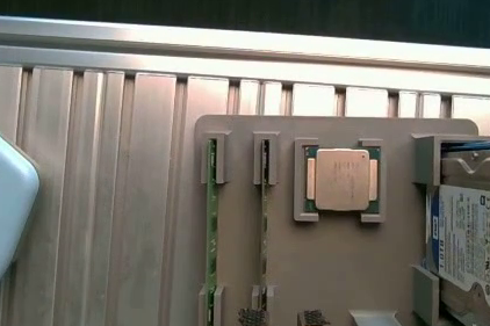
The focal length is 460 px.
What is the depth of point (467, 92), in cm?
34.4
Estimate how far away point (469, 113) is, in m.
0.342
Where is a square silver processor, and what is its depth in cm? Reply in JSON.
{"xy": [344, 169], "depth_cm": 32.0}
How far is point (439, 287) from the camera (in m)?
0.297
